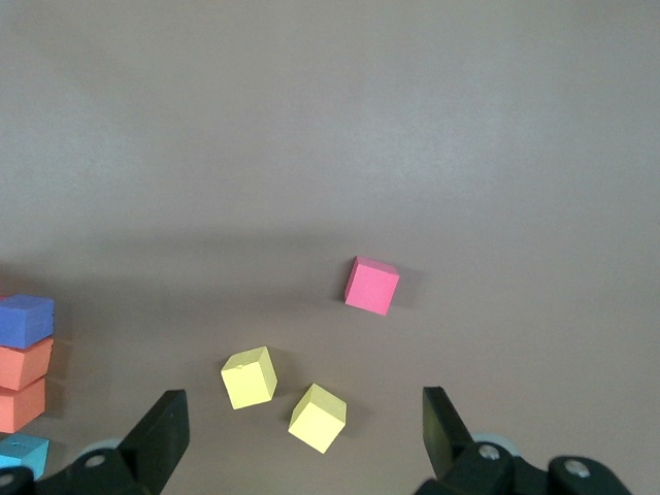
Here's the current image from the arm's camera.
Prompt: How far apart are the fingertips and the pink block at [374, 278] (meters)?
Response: Approximately 0.384 meters

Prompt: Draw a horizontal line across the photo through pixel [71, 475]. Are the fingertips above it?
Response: Yes

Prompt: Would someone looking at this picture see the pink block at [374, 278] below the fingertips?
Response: No

